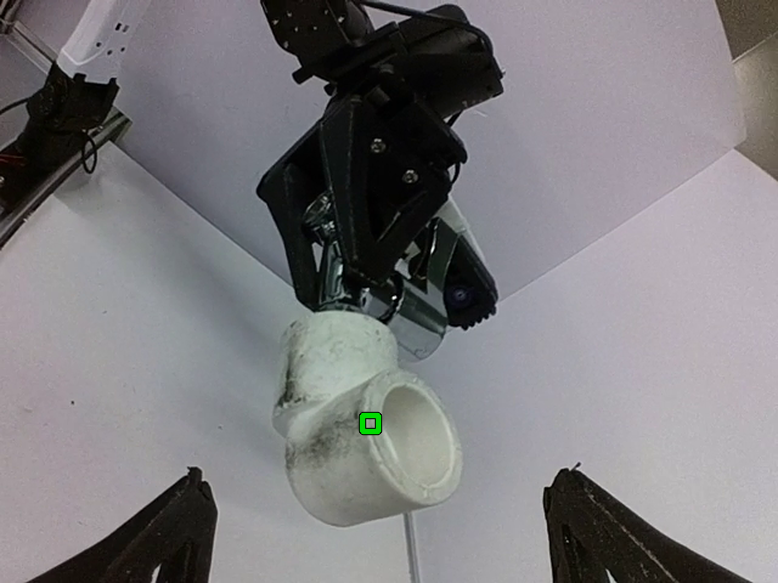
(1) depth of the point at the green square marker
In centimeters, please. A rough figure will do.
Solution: Approx. 8 cm
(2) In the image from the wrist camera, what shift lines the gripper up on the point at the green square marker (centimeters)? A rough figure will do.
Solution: Left 0 cm, up 3 cm
